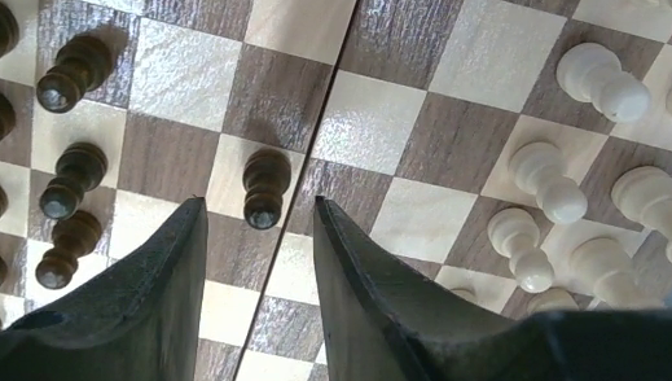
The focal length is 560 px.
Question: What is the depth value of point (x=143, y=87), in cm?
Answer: 16.3

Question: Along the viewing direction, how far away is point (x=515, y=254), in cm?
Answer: 18.8

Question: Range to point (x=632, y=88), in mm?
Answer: 145

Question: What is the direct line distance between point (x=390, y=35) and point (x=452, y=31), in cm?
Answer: 1.7

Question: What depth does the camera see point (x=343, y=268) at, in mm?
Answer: 98

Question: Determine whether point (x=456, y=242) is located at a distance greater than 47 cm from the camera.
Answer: No.

